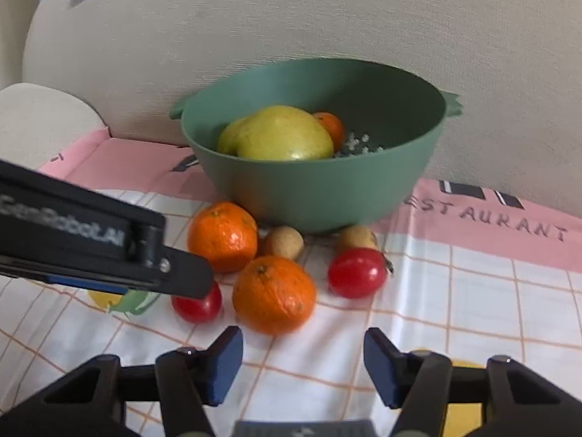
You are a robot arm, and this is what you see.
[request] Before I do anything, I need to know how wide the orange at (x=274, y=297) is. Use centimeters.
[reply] 4.4 cm.
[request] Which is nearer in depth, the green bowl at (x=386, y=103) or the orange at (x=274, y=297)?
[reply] The orange.
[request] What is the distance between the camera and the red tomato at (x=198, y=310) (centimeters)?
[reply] 19.9 cm.
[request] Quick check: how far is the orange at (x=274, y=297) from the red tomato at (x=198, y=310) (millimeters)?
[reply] 48 mm.
